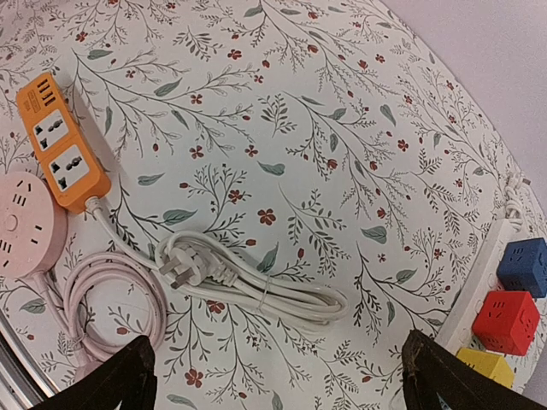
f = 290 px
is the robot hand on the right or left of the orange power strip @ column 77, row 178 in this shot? right
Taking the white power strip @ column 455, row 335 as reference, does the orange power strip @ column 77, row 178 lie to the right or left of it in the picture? left
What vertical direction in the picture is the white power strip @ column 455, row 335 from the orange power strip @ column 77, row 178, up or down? down
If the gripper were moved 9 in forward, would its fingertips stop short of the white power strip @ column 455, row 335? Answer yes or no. No.
